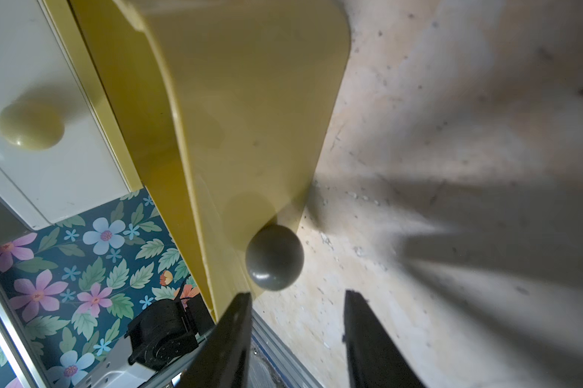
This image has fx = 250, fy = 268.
(1) Which should a helper touch first if told to work through the objects from right to left in this photo, the grey knob at pixel x=275, y=252 or the yellow knob at pixel x=31, y=126?
Solution: The grey knob
(2) After a horizontal flip of the picture, which one should I tell a viewer is the rightmost, the yellow knob at pixel x=31, y=126 or the grey knob at pixel x=275, y=252?
Solution: The yellow knob
